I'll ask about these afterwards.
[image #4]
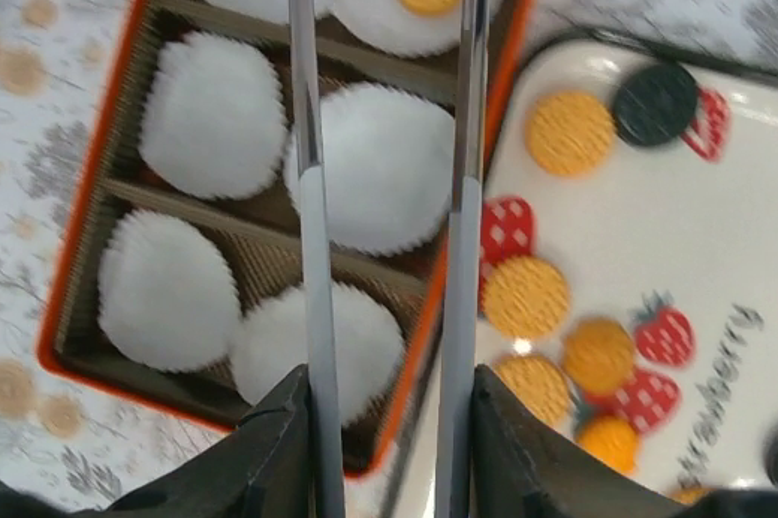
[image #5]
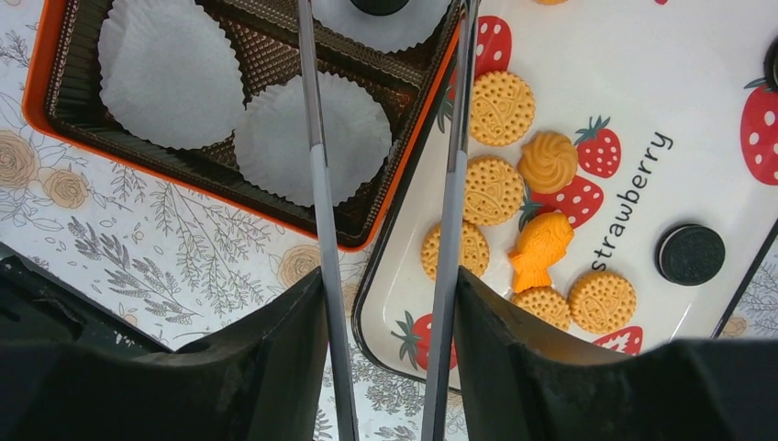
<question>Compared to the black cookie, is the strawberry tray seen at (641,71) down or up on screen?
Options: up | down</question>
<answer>up</answer>
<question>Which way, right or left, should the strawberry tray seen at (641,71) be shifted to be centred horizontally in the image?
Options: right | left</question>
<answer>left</answer>
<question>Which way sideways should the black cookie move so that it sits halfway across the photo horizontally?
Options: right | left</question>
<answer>left</answer>
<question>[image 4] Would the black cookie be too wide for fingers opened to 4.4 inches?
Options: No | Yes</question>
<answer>No</answer>
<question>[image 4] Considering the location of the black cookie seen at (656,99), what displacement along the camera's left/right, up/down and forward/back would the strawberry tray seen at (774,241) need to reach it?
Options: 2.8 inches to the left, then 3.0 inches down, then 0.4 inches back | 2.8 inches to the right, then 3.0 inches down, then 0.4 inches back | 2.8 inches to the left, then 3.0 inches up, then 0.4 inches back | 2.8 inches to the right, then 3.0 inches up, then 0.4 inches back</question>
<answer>2.8 inches to the left, then 3.0 inches up, then 0.4 inches back</answer>
